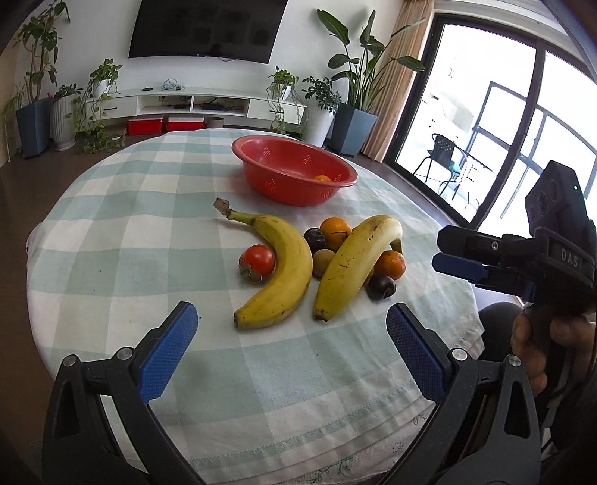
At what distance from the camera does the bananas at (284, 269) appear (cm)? It's 19.7 centimeters away.
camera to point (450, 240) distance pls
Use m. 0.125 meters from the camera.
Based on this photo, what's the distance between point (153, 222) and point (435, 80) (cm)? Best guess: 353.9 centimeters.
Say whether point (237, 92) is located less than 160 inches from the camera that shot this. Yes
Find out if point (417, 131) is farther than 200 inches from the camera No
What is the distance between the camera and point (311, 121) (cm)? Around 205.5 centimeters.
